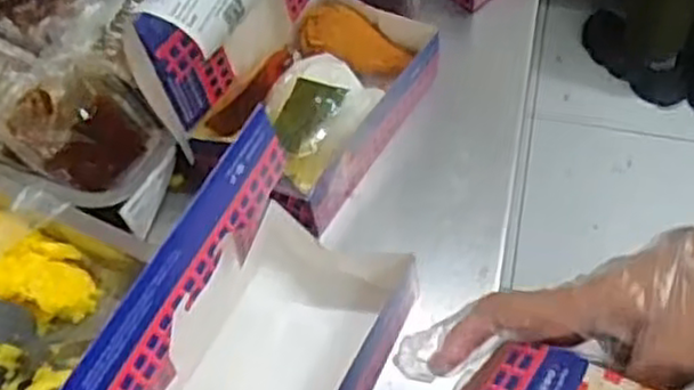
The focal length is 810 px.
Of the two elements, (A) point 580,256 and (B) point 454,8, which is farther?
(A) point 580,256

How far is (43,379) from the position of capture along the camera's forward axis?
1.822ft

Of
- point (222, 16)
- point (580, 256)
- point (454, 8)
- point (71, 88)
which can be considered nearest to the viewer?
point (222, 16)

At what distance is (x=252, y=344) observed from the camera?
0.568 metres

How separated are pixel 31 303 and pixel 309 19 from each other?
0.290 metres

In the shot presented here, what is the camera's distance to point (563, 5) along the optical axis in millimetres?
1875

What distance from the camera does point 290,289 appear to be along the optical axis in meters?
0.563

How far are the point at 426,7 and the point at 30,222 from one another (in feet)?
1.225

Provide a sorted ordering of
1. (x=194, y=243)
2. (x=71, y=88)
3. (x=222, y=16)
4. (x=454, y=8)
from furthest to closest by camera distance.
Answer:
(x=454, y=8) > (x=71, y=88) > (x=222, y=16) > (x=194, y=243)

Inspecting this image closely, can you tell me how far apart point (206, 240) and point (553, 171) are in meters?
1.348

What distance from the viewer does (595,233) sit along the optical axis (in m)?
1.668

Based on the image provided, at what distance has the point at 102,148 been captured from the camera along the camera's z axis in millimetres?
622

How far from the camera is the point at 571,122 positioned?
169.0cm

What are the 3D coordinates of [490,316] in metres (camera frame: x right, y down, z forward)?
(0.068, 0.056, 0.383)

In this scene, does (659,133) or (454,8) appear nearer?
(454,8)

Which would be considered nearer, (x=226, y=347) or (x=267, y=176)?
(x=267, y=176)

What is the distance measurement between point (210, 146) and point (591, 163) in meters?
1.255

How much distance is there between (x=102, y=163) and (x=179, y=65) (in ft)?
0.366

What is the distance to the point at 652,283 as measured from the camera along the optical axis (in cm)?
34.0

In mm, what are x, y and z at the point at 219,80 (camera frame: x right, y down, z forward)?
(-90, -84, 594)

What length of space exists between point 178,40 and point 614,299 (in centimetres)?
31.7

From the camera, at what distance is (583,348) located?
0.349 metres

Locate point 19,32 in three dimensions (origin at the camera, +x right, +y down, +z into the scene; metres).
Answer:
(-0.257, -0.131, 0.665)
